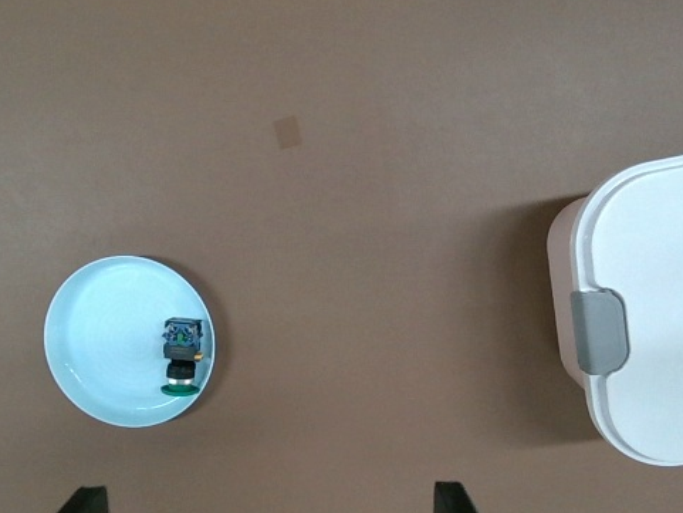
> Say whether the spot at (323, 419) is located less than 140 cm from the camera that shot this.
yes
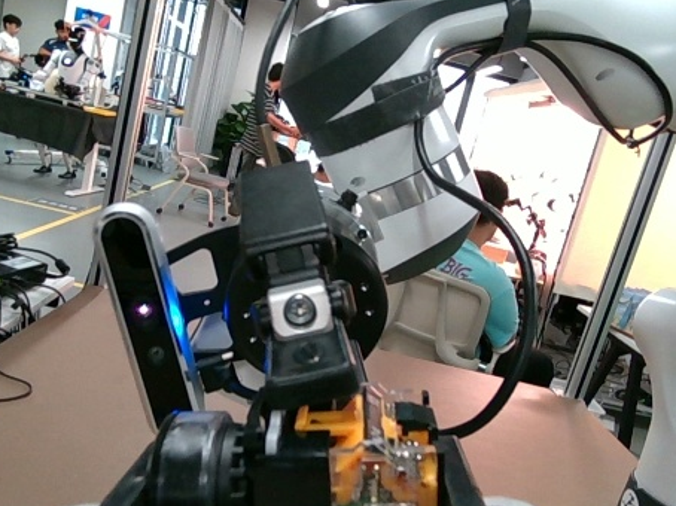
> Say whether the spot at (521, 8) is located less than 71 cm from the camera that shot this.
yes
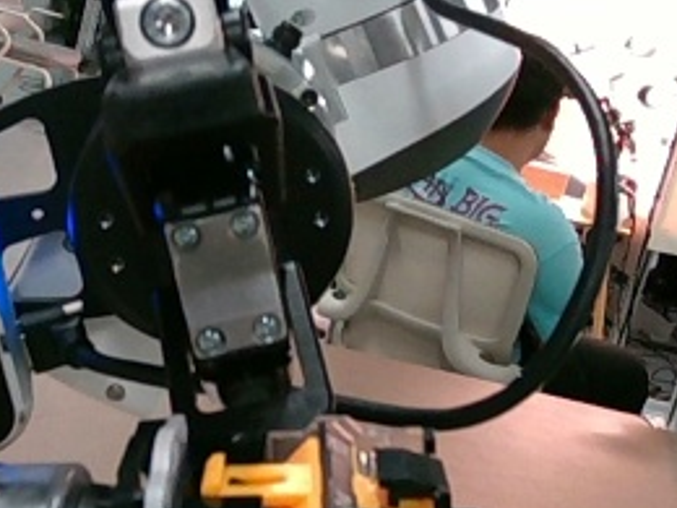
> Say whether the spot at (180, 141) is located less than 9 cm from the camera that shot this.
no
